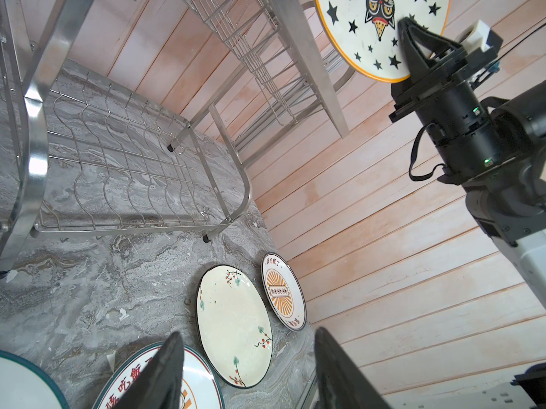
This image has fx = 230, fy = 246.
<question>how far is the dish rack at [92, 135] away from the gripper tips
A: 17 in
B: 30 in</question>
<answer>A</answer>
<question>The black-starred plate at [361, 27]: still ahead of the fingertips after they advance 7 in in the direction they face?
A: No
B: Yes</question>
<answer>B</answer>
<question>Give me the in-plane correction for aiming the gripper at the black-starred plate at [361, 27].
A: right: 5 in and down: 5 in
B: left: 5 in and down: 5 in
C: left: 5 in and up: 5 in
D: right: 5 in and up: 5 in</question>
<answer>D</answer>
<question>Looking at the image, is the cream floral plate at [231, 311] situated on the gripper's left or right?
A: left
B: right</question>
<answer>A</answer>
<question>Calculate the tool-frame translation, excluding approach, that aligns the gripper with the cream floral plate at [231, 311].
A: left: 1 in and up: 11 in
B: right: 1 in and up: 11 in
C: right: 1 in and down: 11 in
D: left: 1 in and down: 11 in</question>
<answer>D</answer>
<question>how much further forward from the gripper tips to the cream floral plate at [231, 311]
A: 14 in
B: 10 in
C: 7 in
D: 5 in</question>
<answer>B</answer>
